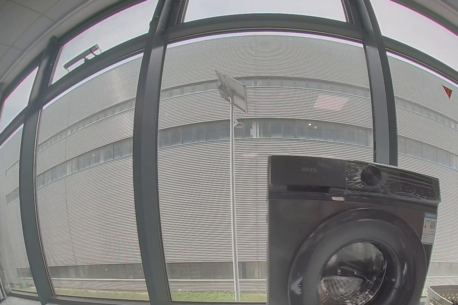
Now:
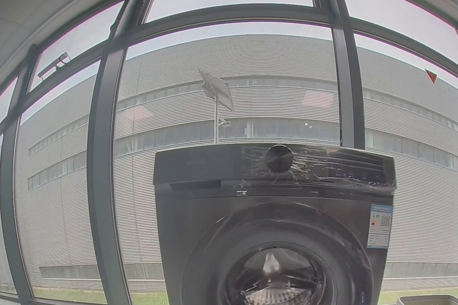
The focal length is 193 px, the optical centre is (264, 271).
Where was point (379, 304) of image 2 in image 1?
hidden
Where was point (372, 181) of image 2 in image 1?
[426, 196]
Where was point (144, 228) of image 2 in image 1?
[190, 224]
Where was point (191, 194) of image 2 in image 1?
[303, 196]
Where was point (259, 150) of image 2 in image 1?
[356, 167]
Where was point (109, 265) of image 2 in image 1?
[153, 261]
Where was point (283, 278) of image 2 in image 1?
[361, 267]
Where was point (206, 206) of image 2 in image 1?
[315, 207]
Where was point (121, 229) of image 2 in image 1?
[165, 226]
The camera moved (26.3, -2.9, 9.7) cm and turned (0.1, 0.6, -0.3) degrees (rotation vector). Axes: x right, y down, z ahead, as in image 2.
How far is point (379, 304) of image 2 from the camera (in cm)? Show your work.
Same point in image 1: hidden, so can't triangulate
Depth: about 123.9 cm
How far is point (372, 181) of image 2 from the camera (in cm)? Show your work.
Same point in image 1: (426, 196)
Lens distortion: too large to triangulate
Depth: about 38.3 cm
